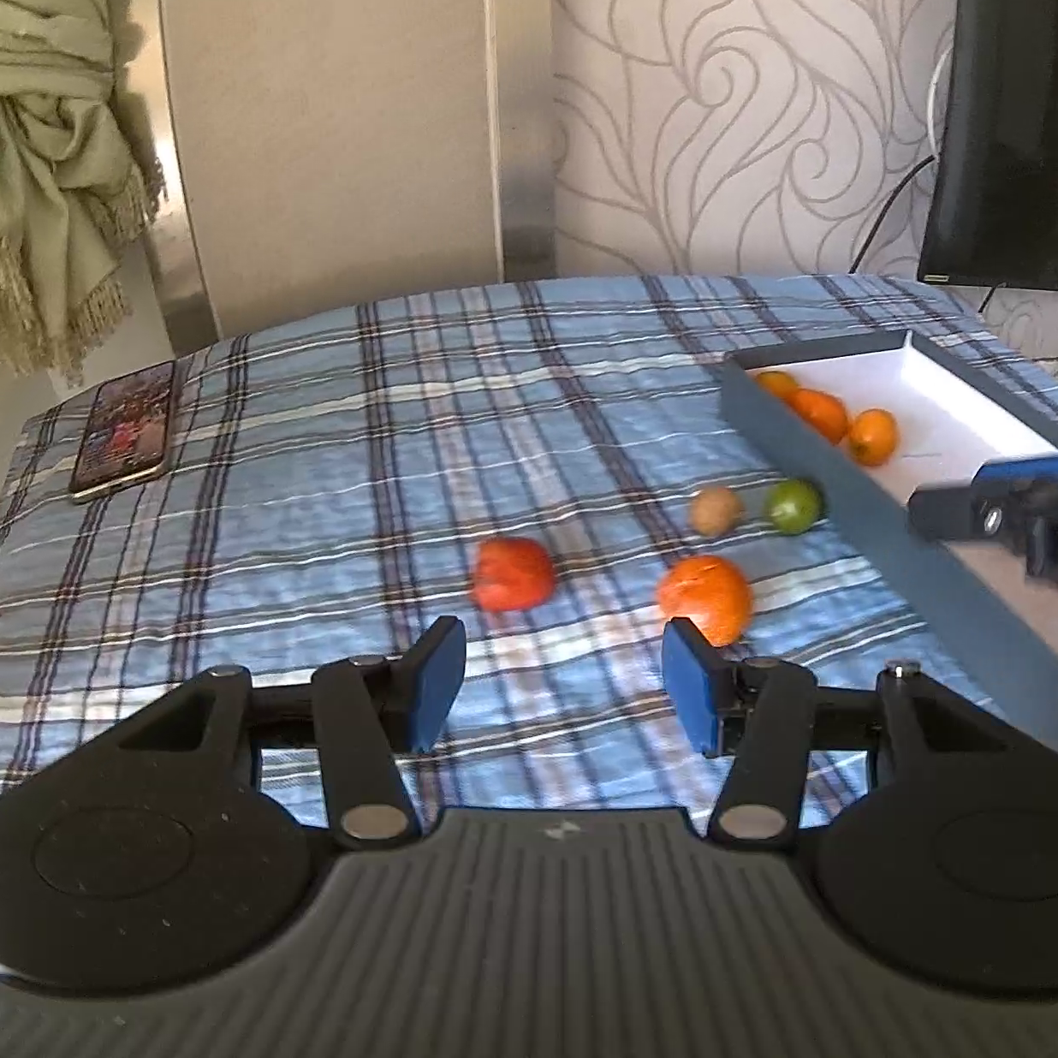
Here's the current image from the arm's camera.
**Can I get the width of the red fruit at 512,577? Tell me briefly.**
0.033m or so.

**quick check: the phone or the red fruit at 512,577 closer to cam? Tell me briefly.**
The red fruit, it seems.

